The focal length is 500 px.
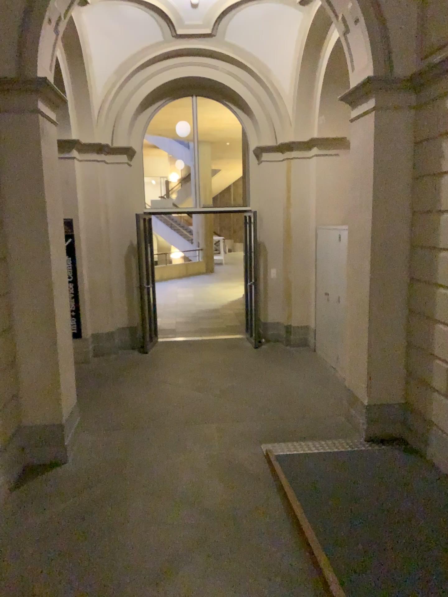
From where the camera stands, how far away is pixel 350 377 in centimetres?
483

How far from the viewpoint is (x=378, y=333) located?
14.4 feet

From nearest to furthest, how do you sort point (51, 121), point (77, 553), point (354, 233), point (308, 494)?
1. point (77, 553)
2. point (308, 494)
3. point (51, 121)
4. point (354, 233)

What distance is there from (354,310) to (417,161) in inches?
54.5

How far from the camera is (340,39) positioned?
14.6 ft

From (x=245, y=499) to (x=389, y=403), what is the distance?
1675mm

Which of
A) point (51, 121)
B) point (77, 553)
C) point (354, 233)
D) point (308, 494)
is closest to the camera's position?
point (77, 553)

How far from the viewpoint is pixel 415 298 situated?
14.1ft

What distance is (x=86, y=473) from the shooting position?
402 cm

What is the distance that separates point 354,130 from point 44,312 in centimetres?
305

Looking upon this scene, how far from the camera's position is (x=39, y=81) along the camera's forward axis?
153 inches

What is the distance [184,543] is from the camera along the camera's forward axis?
10.3 ft

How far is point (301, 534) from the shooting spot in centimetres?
296

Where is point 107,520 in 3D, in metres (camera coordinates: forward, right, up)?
(3.41, -0.79, -1.56)

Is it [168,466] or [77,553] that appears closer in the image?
[77,553]

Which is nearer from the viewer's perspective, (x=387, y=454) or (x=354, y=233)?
(x=387, y=454)

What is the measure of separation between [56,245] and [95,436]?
1.84m

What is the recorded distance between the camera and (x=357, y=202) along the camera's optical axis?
4.36 meters

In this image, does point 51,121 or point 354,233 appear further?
point 354,233

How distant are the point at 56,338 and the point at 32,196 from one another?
3.83 ft

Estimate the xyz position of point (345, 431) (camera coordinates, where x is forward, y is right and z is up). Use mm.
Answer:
(4641, 1141, -1302)

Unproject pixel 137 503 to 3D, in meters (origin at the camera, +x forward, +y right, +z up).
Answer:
(3.59, -0.62, -1.53)

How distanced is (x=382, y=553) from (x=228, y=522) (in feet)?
3.38
